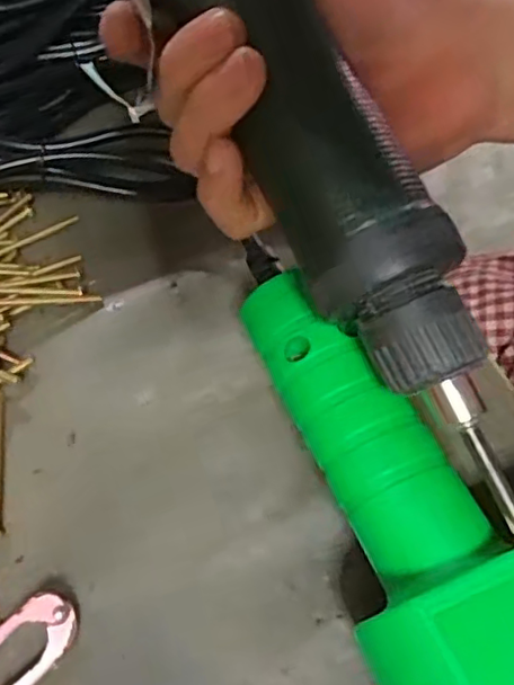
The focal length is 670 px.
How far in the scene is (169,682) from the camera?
7.97 inches

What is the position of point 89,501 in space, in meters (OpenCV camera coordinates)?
(-0.060, 0.055, 0.230)

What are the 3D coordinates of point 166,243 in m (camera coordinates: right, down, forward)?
(-0.041, -0.043, 0.284)

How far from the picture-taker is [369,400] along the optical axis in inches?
7.75

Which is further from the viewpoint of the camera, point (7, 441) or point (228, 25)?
point (7, 441)

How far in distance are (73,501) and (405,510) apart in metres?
0.113

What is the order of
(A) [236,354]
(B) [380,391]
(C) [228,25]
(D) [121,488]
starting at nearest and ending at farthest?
(C) [228,25], (B) [380,391], (D) [121,488], (A) [236,354]

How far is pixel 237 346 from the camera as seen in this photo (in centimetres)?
25.9

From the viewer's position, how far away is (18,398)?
0.252 meters

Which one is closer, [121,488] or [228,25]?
[228,25]

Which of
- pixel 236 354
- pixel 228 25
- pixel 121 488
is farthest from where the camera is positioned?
pixel 236 354

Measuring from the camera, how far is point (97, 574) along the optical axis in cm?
21.9

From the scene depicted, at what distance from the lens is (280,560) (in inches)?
8.68

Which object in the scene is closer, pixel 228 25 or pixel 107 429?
pixel 228 25

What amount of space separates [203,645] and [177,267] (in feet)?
0.475

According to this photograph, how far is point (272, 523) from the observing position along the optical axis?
0.745 feet

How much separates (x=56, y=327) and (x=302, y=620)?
0.144 metres

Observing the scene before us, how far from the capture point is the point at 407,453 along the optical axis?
0.190m

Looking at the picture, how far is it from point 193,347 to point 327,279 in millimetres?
96

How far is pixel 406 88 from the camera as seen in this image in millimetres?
212

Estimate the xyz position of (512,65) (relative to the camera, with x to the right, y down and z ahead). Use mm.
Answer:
(80, -90, 220)

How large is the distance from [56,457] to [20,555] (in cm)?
3.5

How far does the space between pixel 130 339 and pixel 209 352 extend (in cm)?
3.3
